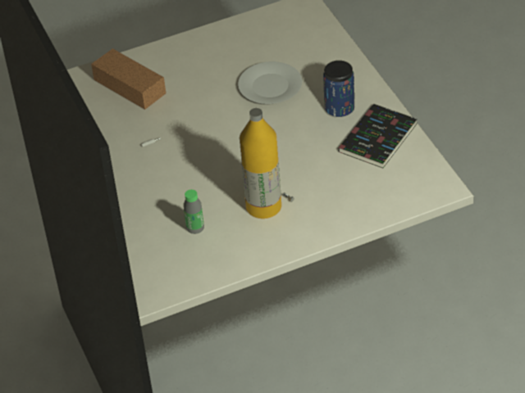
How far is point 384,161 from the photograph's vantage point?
3.922 m

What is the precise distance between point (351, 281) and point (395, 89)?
2.957 ft

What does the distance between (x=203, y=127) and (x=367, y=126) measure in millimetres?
423

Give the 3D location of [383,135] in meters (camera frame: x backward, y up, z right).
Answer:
(-3.989, 0.154, 0.306)

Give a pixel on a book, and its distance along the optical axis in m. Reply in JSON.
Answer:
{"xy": [377, 135], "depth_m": 3.990}

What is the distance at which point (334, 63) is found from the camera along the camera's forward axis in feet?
13.166

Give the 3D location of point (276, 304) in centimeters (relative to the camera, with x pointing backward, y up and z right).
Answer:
(-484.3, -33.1, 4.4)

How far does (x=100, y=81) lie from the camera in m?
4.208

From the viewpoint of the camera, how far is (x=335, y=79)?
3.976 metres

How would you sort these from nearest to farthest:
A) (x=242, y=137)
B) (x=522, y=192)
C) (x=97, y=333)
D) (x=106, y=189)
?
(x=106, y=189)
(x=242, y=137)
(x=97, y=333)
(x=522, y=192)

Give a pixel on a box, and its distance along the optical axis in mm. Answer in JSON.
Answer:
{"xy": [129, 79], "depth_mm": 4135}

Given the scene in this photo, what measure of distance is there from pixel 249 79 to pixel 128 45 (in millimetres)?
1660

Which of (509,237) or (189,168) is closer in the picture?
(189,168)

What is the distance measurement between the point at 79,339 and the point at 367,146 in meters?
1.248

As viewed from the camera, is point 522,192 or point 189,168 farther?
point 522,192

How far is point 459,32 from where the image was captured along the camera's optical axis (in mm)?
5697

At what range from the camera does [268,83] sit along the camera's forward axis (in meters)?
4.174

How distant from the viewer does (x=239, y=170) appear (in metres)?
3.954

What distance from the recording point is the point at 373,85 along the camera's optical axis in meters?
4.148
